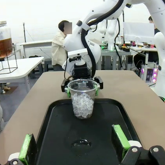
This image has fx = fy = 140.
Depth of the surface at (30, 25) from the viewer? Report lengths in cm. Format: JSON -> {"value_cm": 352.4}
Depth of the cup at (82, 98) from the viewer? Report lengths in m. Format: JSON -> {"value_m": 0.400}
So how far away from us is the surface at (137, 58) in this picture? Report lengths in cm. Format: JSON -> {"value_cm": 287.9}
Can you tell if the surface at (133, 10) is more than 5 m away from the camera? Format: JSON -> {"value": false}
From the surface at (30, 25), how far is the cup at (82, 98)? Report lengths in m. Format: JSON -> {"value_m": 3.795}
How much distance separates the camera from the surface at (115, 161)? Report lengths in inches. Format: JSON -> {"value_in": 11.2}
